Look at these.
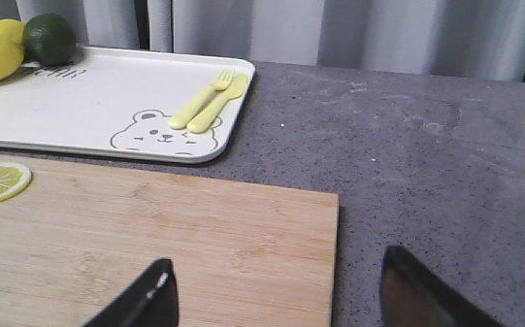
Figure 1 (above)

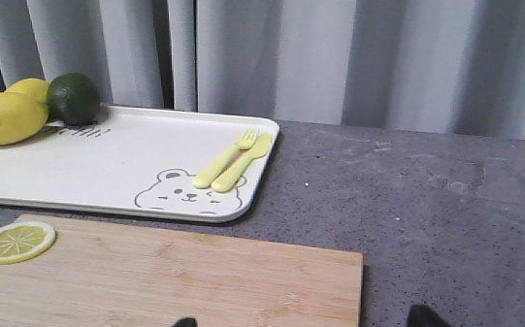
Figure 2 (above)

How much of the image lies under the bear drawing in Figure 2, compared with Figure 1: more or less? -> less
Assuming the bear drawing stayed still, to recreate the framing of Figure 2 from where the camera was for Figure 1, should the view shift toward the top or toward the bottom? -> toward the top
